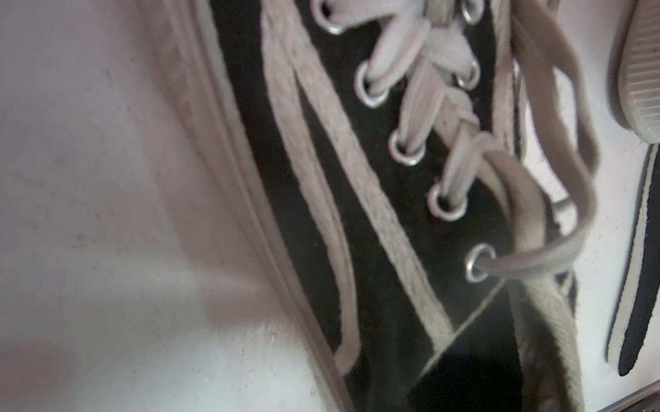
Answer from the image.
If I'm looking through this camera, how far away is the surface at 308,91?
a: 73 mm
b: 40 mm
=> a
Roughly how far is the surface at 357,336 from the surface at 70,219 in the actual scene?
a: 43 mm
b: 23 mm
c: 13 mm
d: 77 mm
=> d
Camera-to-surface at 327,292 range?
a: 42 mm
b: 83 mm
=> b
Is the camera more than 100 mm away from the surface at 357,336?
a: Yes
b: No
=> b
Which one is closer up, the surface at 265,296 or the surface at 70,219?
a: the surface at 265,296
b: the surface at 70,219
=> b
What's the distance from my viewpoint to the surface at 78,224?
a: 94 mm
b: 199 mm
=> a
